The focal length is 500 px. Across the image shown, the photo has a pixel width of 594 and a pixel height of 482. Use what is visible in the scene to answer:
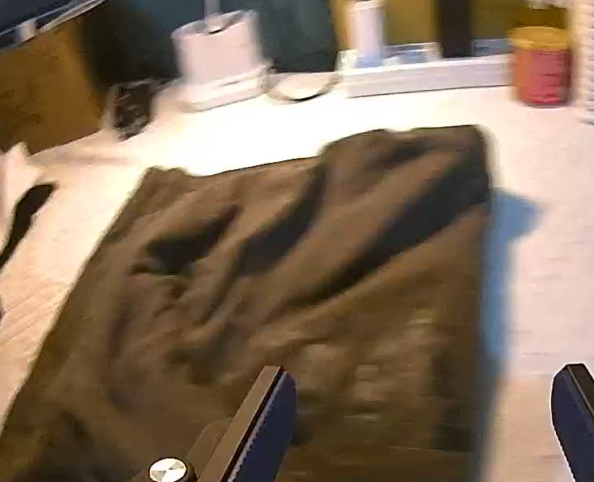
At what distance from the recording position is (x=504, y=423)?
0.202m

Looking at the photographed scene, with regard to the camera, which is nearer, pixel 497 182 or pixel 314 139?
pixel 497 182

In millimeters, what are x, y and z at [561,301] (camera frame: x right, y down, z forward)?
(140, 34, 240)

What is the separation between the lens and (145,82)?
1.755 ft

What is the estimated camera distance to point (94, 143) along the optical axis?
50.2 centimetres

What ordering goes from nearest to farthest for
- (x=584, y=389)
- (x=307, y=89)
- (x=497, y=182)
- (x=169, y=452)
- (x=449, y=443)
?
1. (x=584, y=389)
2. (x=449, y=443)
3. (x=169, y=452)
4. (x=497, y=182)
5. (x=307, y=89)

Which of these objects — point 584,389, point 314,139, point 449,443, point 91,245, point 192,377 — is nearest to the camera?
point 584,389

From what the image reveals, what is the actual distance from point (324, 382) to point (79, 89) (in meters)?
0.424

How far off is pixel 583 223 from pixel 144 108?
0.435 m

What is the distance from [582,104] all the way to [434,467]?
32.2 cm

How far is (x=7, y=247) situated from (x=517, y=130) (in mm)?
449

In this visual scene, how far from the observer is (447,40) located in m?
0.428

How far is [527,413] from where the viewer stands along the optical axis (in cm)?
20.2

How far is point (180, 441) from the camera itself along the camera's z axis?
226 mm

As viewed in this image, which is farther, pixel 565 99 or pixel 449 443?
pixel 565 99

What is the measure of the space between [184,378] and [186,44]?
1.258 feet

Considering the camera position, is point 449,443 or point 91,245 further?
point 91,245

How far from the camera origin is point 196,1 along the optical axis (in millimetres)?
512

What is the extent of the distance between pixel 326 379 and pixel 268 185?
0.151m

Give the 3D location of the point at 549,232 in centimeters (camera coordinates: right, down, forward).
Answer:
(15.5, -0.6, 28.0)

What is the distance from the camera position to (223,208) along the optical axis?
336 millimetres

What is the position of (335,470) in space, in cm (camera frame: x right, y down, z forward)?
(1.3, 10.0, 20.3)

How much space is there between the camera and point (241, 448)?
8.9 centimetres
